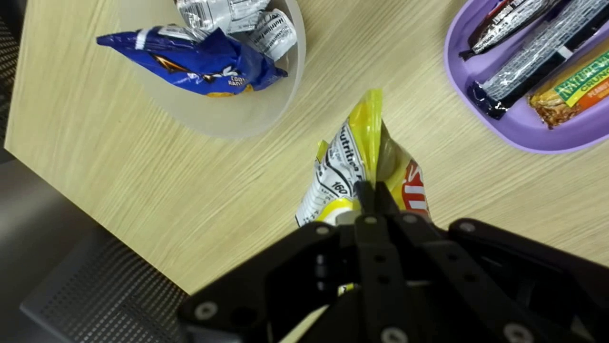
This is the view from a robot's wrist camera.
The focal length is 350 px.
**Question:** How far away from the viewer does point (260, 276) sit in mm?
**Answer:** 98 millimeters

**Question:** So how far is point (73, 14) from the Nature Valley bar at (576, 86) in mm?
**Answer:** 612 millimeters

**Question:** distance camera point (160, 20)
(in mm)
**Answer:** 412 millimeters

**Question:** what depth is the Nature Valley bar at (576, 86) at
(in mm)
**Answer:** 317 millimeters

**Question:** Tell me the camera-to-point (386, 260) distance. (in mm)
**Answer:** 98 millimeters

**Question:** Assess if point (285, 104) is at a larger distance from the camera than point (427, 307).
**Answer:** yes

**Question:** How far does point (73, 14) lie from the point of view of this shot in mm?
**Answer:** 487 millimeters

